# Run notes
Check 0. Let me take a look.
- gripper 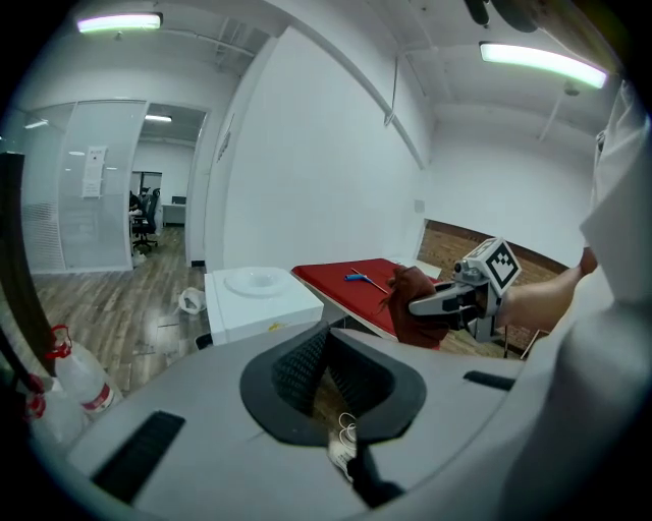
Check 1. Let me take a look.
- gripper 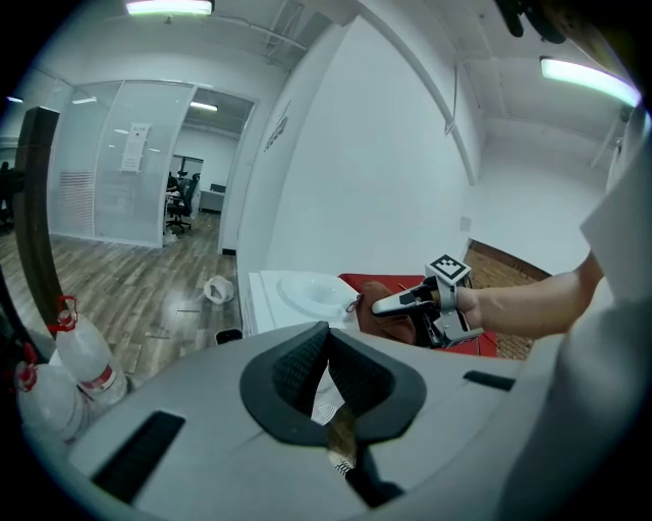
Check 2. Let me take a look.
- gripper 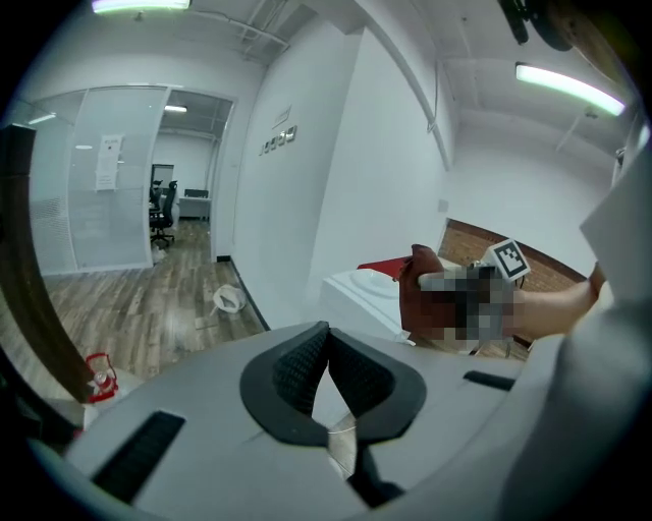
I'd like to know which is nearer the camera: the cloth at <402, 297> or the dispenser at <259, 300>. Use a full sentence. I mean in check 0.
For the cloth at <402, 297> versus the dispenser at <259, 300>, closer to the camera is the cloth.
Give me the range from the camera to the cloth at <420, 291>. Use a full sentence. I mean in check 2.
The distance from the camera to the cloth at <420, 291> is 22.5 cm.
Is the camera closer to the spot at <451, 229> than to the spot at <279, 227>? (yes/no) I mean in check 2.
no
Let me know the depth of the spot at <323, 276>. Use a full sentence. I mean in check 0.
As far as I can tell, the spot at <323, 276> is 84.8 cm from the camera.
